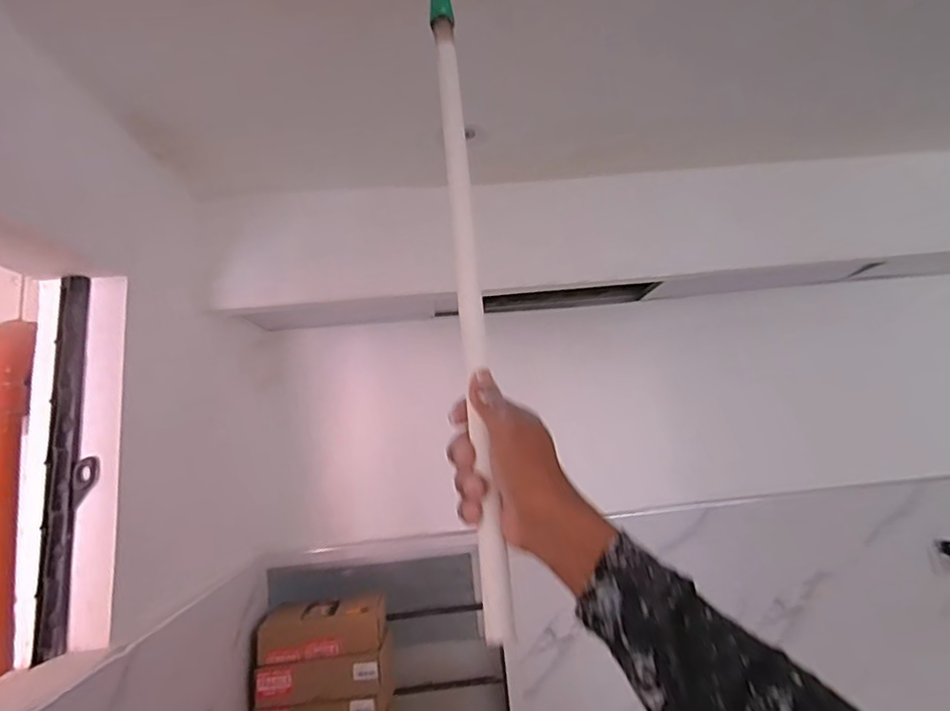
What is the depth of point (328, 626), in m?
1.312
